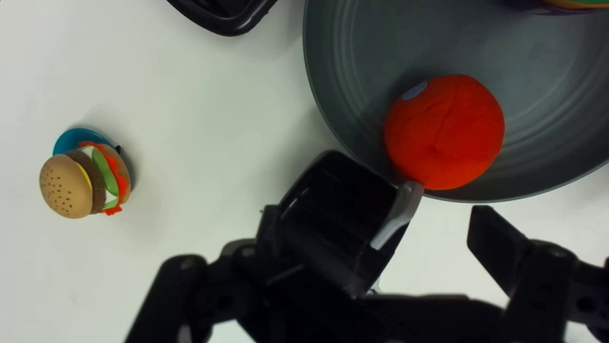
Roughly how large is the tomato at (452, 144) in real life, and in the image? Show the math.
Physical size ≈ 7.0 cm
Opposite edges: (422, 89), (472, 180)
Apparent size = √((472 - 422)² + (180 - 89)²) = 104 px
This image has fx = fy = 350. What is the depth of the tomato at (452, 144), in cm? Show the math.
Depth = focal length × physical size / apparent size = 350 × 7.0 / 104 = 23.6 cm
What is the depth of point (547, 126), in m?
0.272
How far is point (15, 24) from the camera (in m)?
0.375
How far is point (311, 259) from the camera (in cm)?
23.2
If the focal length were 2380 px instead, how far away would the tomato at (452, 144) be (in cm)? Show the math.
Depth = focal length × physical size / apparent size = 2380 × 7.0 / 104 = 160.2 cm
